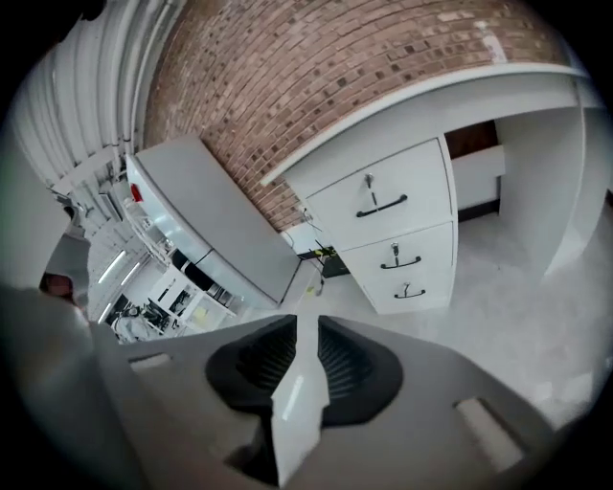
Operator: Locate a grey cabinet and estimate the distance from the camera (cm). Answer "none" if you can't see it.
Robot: (x=212, y=220), 87.8 cm
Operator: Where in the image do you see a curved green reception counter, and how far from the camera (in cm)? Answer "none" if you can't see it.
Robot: none
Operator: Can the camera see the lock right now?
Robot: Yes
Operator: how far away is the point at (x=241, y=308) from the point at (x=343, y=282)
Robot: 121.9 cm
